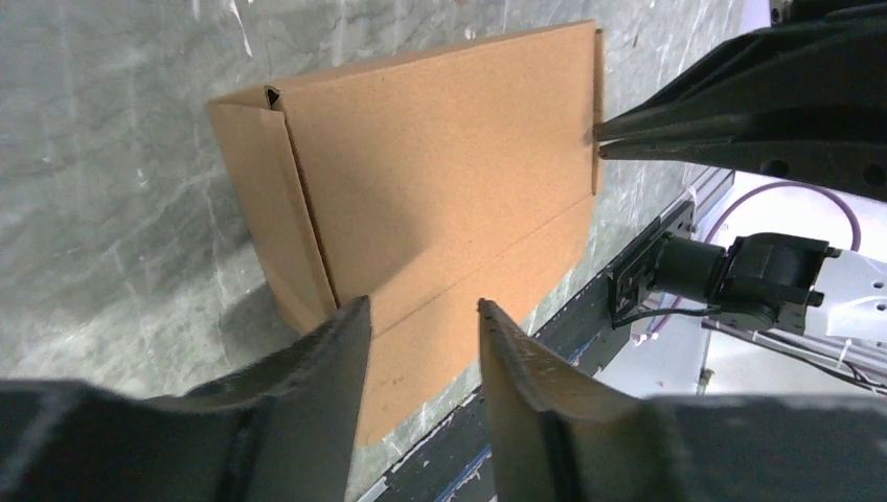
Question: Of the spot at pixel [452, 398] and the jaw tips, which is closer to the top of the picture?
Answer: The jaw tips.

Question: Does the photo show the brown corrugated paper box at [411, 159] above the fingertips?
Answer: Yes.

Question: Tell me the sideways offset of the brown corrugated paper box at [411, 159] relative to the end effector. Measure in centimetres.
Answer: 0.5 cm to the left.

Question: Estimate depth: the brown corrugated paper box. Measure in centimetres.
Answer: 15.9 cm.

